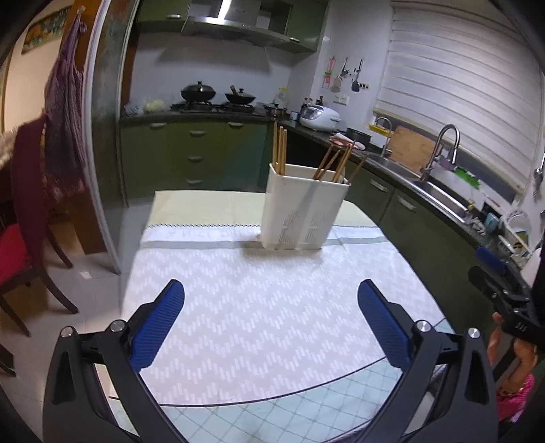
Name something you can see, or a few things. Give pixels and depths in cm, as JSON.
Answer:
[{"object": "white slotted utensil holder", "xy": [303, 208], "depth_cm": 36.6}]

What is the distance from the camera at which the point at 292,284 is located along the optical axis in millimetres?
351

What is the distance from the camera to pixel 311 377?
0.22 meters

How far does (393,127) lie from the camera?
1.32 metres

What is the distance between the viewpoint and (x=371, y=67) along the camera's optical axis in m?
1.26

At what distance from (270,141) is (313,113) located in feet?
1.56

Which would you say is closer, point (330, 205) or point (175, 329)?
point (175, 329)

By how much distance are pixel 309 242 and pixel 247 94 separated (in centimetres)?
179.2

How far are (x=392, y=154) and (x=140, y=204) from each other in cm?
211.3

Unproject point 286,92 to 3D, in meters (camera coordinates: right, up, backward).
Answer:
(0.195, 1.544, -2.114)

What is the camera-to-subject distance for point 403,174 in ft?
3.34

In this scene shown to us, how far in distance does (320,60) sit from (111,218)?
230.4 cm

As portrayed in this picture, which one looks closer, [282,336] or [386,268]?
[282,336]

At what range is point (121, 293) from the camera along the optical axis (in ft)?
3.03

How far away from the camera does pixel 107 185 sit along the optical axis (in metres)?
0.97

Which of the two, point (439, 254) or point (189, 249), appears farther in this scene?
point (439, 254)

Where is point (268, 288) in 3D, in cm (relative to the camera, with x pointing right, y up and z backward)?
(-0.2, -10.5, -33.5)

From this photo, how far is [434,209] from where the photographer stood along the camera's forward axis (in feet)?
2.29
